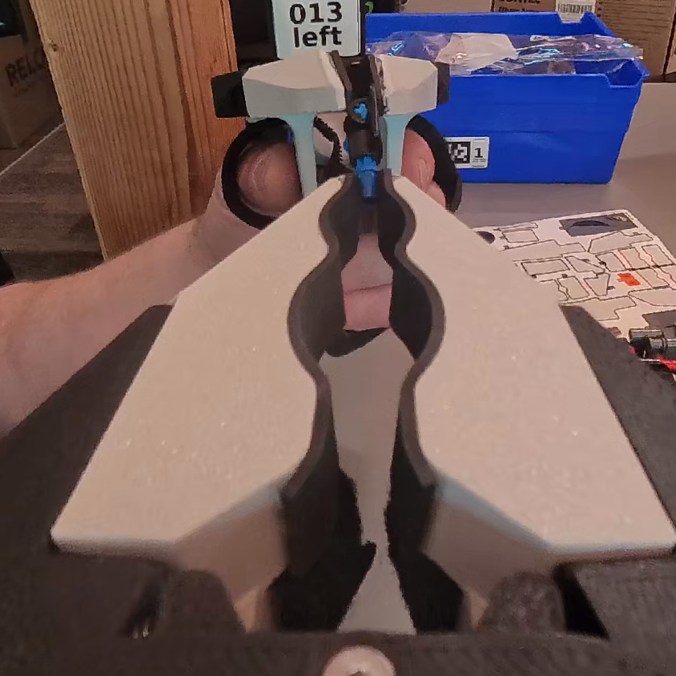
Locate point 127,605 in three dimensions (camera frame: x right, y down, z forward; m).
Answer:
(-0.019, 0.023, 0.064)

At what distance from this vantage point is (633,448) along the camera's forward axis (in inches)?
2.95

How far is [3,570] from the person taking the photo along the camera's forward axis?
0.066m

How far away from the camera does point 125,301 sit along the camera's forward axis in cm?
38.2

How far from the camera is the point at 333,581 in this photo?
29.0cm

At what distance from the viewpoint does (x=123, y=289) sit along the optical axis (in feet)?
1.262

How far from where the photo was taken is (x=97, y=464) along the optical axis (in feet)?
0.247

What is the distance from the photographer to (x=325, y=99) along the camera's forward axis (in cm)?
15.3

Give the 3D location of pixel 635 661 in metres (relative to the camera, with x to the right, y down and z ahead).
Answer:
(0.024, 0.025, 0.055)

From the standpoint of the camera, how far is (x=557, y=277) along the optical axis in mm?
448

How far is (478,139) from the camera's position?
52.7 centimetres
